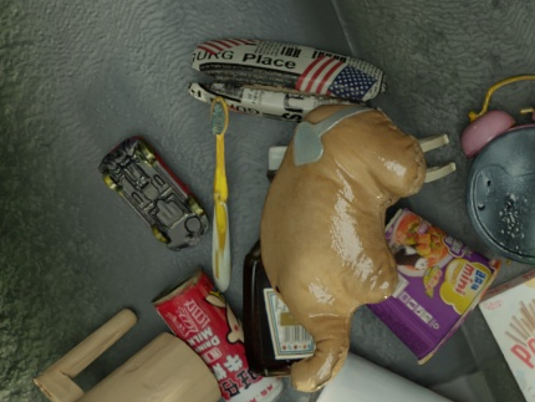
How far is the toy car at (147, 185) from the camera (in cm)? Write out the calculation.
Endpoints: (112, 147), (200, 241)
True size ~ 11.0 cm
Size in pixels = sqrt((200 - 112)**2 + (241 - 147)**2) = 129 px
Focal length ~ 1140 px
Distance = focal length * true size / size in pixels = 1140 * 11.0 / 129 = 97.2 cm
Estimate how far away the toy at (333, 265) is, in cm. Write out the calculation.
Endpoints: (368, 107), (295, 389)
True size ~ 23.1 cm
Size in pixels = sqrt((368 - 295)**2 + (389 - 107)**2) = 291 px
Distance = focal length * true size / size in pixels = 1140 * 23.1 / 291 = 90.5 cm
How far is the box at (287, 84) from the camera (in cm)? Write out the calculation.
Endpoints: (191, 58), (381, 92)
True size ~ 15.9 cm
Size in pixels = sqrt((381 - 191)**2 + (92 - 58)**2) = 193 px
Distance = focal length * true size / size in pixels = 1140 * 15.9 / 193 = 93.9 cm
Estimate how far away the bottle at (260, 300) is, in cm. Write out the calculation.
Endpoints: (270, 146), (302, 360)
True size ~ 18.6 cm
Size in pixels = sqrt((302 - 270)**2 + (360 - 146)**2) = 216 px
Distance = focal length * true size / size in pixels = 1140 * 18.6 / 216 = 98.2 cm
